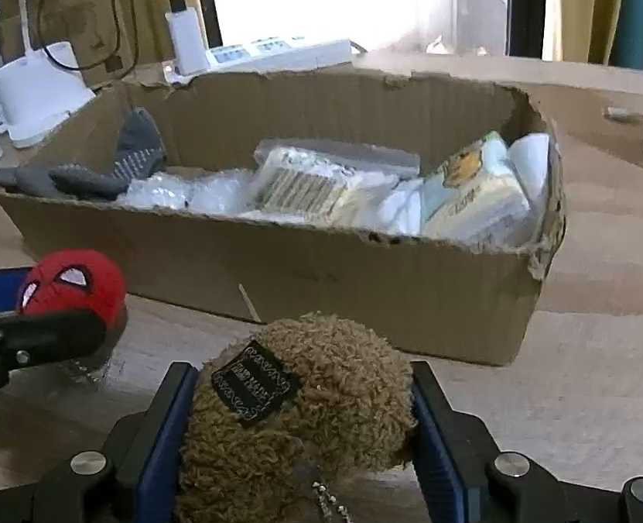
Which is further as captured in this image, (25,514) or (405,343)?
(405,343)

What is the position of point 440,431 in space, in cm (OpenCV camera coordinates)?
(2.4, 3.4, 9.0)

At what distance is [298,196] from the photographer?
0.687ft

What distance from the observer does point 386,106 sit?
24.7 cm

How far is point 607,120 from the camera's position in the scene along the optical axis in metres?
0.324

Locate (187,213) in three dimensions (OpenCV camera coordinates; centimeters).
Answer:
(-4.7, -1.7, 16.4)

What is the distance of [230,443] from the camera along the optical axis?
96 millimetres

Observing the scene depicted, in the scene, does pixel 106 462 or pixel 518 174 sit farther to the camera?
pixel 518 174

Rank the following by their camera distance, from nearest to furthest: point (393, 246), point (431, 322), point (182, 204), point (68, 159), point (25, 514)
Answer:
point (25, 514) < point (393, 246) < point (431, 322) < point (182, 204) < point (68, 159)

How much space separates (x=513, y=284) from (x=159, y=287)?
0.513 feet

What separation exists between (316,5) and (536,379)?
2427mm

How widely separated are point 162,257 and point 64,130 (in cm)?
13.3

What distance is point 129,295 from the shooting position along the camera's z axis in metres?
0.235

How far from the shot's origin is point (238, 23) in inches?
84.40

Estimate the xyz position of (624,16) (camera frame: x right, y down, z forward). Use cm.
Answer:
(64.9, -50.5, 75.9)

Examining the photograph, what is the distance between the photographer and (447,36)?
2.411 m

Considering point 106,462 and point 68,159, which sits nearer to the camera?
point 106,462

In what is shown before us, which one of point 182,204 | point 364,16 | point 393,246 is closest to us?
point 393,246

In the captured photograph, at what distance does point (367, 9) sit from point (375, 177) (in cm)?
241.1

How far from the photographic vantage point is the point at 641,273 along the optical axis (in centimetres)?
20.6

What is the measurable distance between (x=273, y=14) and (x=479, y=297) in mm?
2383

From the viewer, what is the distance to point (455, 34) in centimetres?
237.9

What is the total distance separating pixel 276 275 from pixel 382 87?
127 millimetres
